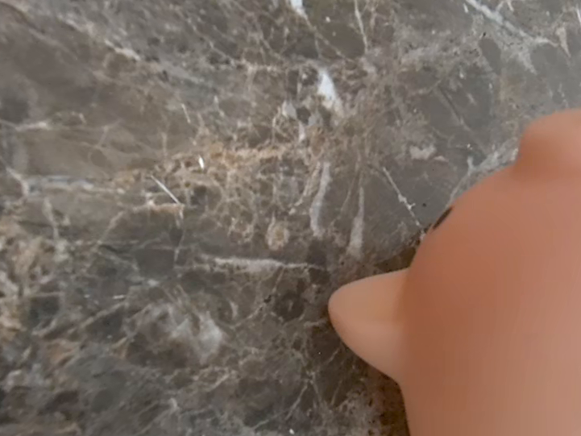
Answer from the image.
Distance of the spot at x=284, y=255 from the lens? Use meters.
0.153
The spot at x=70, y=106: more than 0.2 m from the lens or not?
no
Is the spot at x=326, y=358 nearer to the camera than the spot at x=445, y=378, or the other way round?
spot at x=445, y=378
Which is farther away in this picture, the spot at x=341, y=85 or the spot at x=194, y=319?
spot at x=341, y=85
